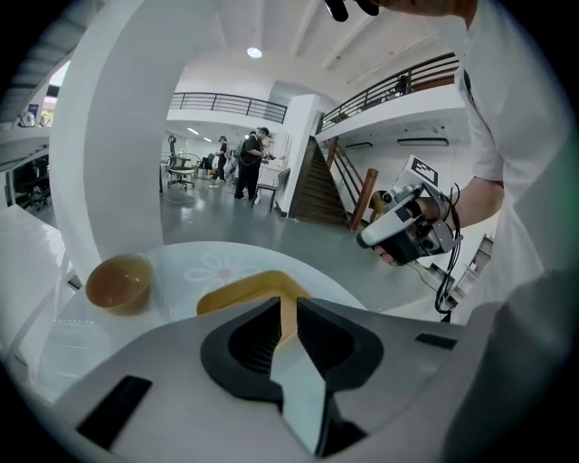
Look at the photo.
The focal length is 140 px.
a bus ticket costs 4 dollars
**Checking: how far is point (211, 193) from my camera right now?**
2.48 meters.

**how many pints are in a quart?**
two pints

**How do point (192, 151) and point (384, 130) compare, which is closer to the camera?**
Point (384, 130).

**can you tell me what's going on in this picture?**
a gripper is held over a round white table with a bowl and a tray on it, in a bright two-level indoor space with people around.

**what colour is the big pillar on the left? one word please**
white

**Tell me the distance between the tray seen at (237, 290) and point (314, 129).**
6.29 meters.

**Tell me the distance between the camera and the tray seen at (237, 290).**
0.21 meters.

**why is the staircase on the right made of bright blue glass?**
it isn't, it's brown

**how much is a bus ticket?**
a bus ticket is 4 dollars.

